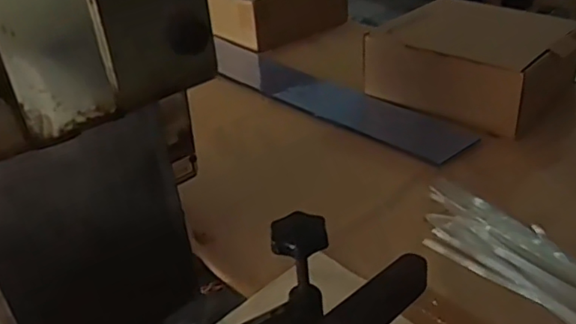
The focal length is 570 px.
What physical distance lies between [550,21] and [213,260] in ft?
2.028

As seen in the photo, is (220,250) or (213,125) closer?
(220,250)

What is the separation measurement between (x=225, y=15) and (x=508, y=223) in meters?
0.682

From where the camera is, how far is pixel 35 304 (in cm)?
21.7

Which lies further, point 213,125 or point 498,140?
point 213,125

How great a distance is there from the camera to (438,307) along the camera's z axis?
1.667 ft

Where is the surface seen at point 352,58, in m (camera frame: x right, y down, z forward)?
(0.113, -0.180, 0.985)

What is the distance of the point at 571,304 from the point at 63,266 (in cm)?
44.2

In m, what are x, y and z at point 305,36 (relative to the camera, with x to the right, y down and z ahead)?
(0.040, -0.255, 1.168)

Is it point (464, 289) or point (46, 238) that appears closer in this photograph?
point (46, 238)

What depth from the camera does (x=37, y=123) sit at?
0.185 meters

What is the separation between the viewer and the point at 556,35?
2.692ft

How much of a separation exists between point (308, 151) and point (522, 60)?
39.9 centimetres

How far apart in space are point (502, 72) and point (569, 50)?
6.75 inches

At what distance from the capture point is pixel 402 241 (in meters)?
0.583

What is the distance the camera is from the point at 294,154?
763mm

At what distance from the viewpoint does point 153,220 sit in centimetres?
23.6

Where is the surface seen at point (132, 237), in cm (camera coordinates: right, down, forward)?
(-5.9, 2.9, 23.0)

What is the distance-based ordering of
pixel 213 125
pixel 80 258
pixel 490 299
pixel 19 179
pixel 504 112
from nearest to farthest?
pixel 19 179
pixel 80 258
pixel 490 299
pixel 504 112
pixel 213 125

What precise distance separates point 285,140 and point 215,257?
0.233m

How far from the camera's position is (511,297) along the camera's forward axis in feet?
1.682

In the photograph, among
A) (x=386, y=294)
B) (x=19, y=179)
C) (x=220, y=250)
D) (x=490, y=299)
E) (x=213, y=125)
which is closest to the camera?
(x=19, y=179)

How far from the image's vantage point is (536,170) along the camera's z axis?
665mm
